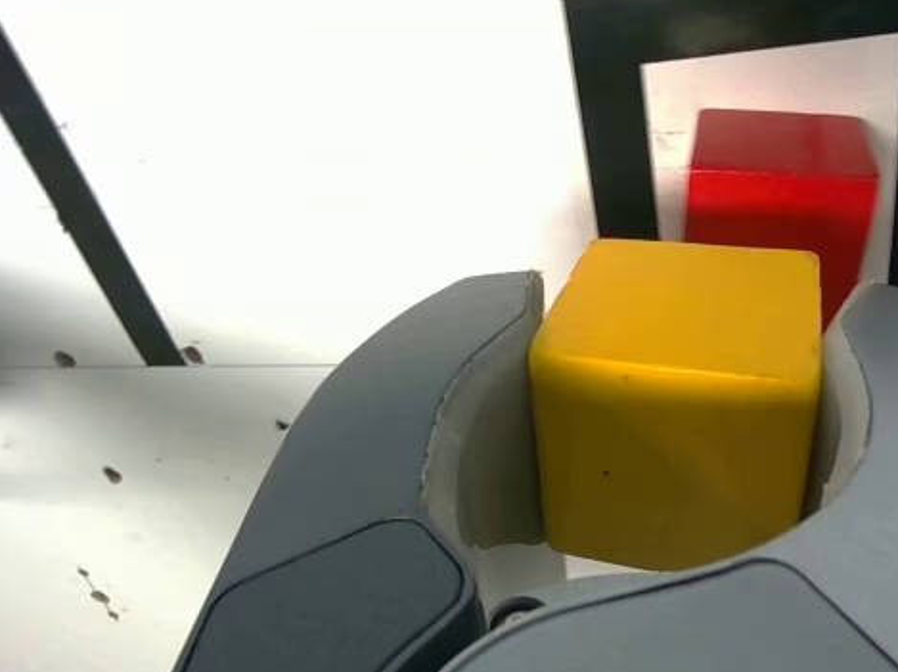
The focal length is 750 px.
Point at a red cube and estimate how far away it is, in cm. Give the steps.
Position in the image: (782, 184)
Edge pixels: (685, 193), (872, 226)
Span in the image = √((872 - 685)² + (226 - 193)²) = 190 px
Actual span ≈ 3.9 cm
Depth = focal length × actual span / span in the image = 750 × 3.9 / 190 = 15.4 cm
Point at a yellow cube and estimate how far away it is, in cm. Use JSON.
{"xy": [676, 404], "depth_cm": 10.0}
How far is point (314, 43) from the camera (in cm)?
20.4
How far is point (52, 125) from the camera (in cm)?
23.9
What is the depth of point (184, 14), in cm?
20.7
